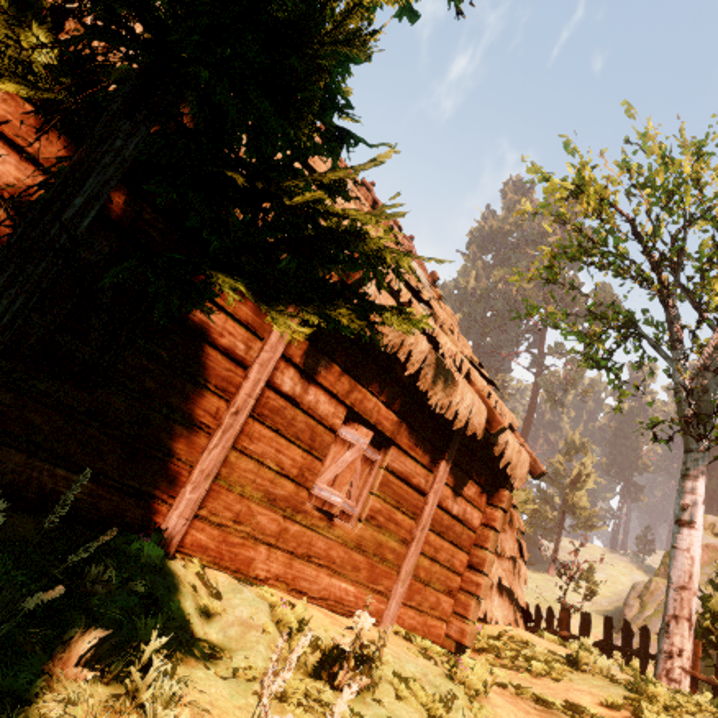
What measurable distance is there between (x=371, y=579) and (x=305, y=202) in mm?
6368

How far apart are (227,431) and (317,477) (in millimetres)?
1706

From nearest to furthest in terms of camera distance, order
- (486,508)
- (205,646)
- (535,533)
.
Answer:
(205,646) → (486,508) → (535,533)

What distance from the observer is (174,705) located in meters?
3.30

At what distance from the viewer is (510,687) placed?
7.34 meters

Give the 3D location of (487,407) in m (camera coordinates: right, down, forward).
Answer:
(2.12, 0.76, 8.67)

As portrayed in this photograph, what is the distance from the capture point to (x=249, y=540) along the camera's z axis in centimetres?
596

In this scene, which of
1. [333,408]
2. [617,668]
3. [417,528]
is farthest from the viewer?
[617,668]

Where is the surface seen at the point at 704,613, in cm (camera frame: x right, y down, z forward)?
(876, 638, 1379)

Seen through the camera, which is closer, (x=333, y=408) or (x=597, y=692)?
(x=333, y=408)

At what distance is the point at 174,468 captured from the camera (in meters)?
5.19

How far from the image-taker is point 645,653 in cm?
1306

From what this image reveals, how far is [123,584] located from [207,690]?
994mm

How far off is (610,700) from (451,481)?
3.41m

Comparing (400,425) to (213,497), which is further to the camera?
(400,425)

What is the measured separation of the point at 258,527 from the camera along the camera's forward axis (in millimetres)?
6003

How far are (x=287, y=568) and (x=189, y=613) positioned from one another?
1.98 m

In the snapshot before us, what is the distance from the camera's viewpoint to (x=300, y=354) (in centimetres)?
613

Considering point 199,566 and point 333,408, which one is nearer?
point 199,566

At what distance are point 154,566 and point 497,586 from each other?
28.0ft

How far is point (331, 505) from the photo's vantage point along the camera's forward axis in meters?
6.77

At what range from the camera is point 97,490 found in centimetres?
469

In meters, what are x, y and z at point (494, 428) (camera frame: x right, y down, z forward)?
(2.15, 1.07, 8.41)
